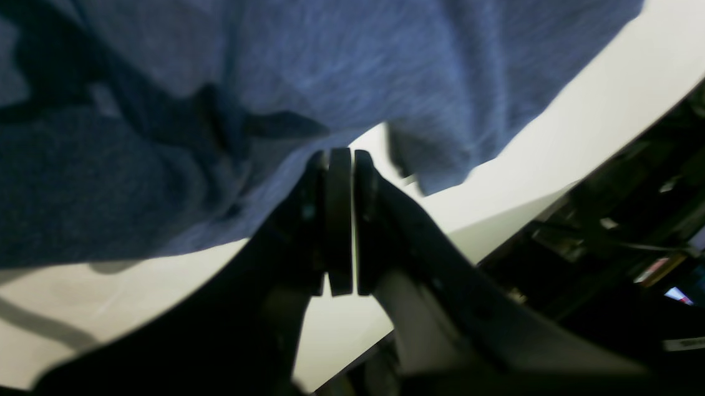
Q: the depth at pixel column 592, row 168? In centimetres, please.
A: Depth: 37.6 cm.
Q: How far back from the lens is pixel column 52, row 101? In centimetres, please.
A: Its depth is about 9.5 cm.
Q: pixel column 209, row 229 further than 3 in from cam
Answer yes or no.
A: Yes
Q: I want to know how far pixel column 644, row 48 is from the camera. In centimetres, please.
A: Estimated at 24.6 cm.
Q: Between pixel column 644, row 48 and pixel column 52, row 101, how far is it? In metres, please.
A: roughly 0.350 m
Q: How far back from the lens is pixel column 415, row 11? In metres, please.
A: Approximately 0.113 m.
